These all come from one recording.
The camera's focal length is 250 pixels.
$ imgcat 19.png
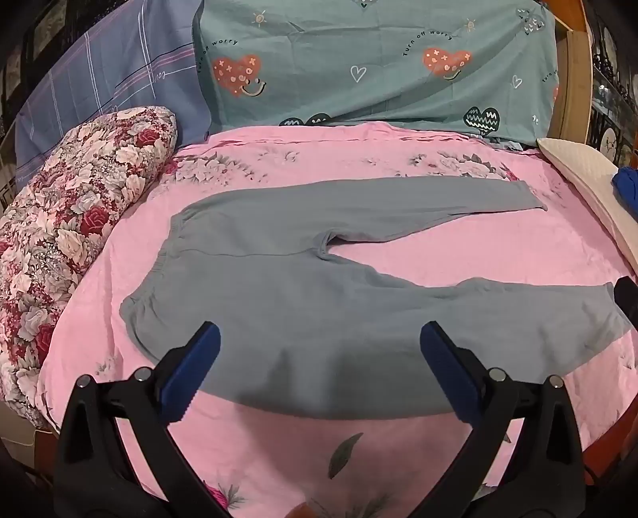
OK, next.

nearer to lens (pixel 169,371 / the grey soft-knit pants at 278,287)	Pixel 169,371.
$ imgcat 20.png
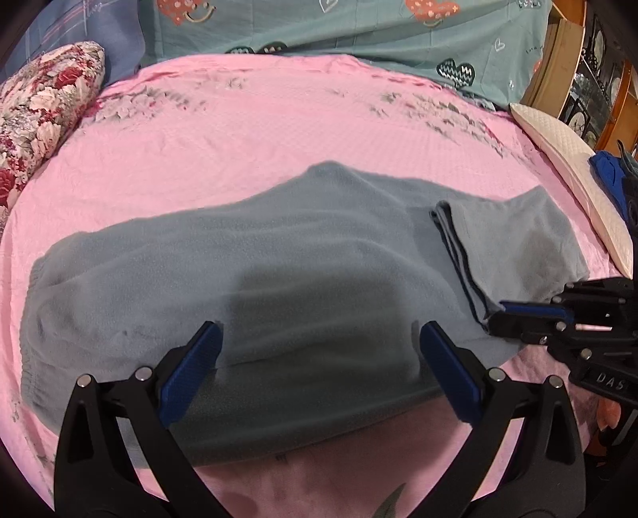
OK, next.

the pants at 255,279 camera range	131mm.
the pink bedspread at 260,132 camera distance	240mm.
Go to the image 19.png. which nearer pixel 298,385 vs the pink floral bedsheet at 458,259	Pixel 298,385.
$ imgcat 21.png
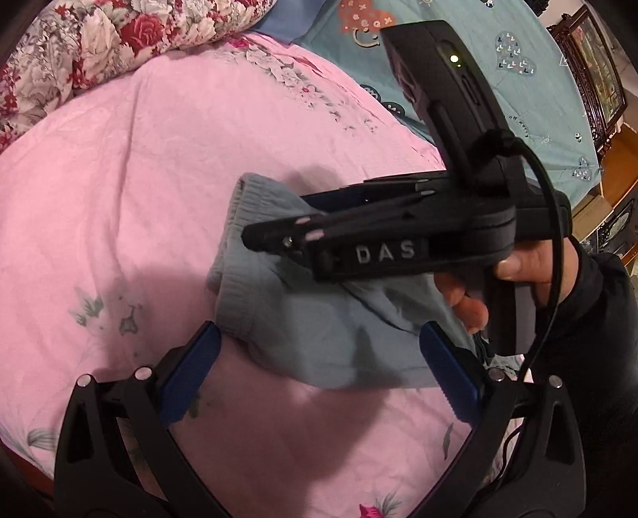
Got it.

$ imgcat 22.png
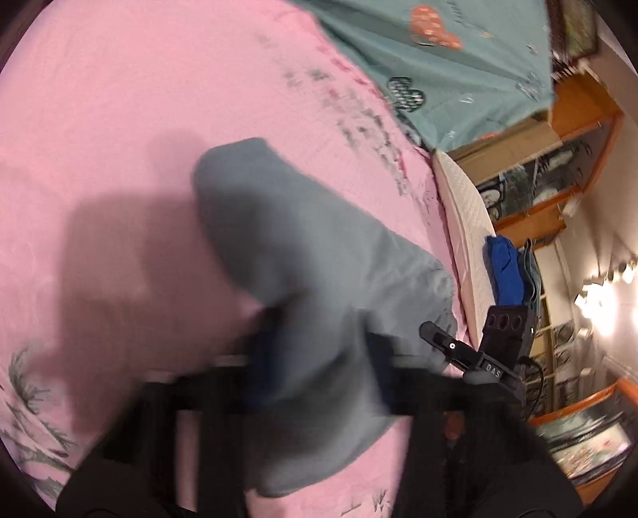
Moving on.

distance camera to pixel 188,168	115mm.
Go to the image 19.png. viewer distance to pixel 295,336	207mm.
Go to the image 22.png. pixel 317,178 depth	208mm.
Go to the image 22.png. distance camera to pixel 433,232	611mm.
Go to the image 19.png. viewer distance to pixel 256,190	398mm.
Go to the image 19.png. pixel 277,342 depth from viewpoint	203mm.
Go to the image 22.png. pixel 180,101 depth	118mm.
